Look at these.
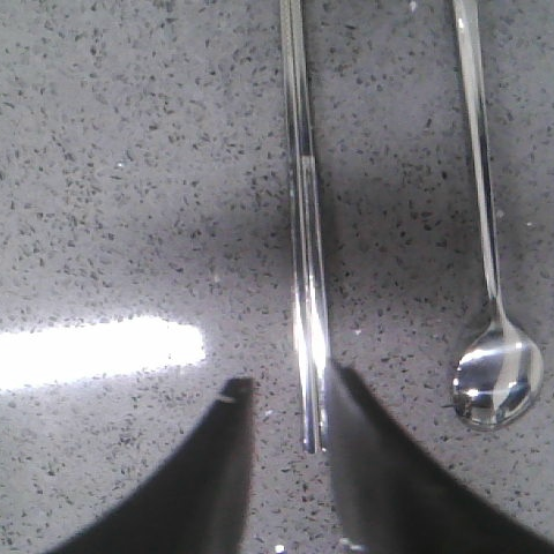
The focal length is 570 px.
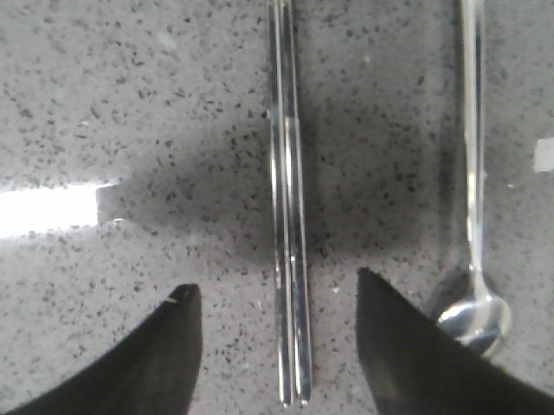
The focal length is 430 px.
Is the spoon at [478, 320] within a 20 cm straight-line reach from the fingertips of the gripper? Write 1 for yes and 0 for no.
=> 1
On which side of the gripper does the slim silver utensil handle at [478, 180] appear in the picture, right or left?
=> right
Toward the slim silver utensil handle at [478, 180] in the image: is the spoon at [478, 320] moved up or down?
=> up
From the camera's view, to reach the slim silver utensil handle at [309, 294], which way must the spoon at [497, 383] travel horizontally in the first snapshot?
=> left
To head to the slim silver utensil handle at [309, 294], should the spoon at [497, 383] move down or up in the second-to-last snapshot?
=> up
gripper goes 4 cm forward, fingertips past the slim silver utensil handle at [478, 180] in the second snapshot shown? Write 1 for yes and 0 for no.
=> 0
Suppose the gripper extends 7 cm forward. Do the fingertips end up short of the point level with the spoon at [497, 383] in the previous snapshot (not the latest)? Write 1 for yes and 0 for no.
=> 1
